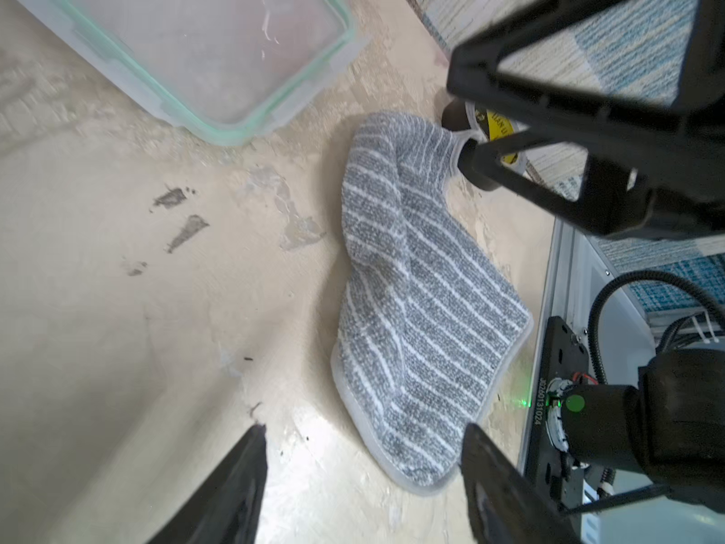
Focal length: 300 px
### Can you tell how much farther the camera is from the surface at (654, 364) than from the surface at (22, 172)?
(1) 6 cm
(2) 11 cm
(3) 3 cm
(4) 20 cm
(2) 11 cm

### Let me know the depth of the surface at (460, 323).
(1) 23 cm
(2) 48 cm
(1) 23 cm

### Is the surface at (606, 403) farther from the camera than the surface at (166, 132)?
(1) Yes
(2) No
(1) Yes

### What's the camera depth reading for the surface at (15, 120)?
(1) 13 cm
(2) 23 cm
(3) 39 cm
(1) 13 cm

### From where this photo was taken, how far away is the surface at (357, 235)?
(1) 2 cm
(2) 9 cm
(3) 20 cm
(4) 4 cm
(3) 20 cm

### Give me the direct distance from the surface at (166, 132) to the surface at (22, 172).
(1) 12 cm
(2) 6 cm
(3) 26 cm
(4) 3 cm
(2) 6 cm

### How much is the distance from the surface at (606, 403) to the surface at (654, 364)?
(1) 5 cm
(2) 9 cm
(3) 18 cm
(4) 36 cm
(1) 5 cm

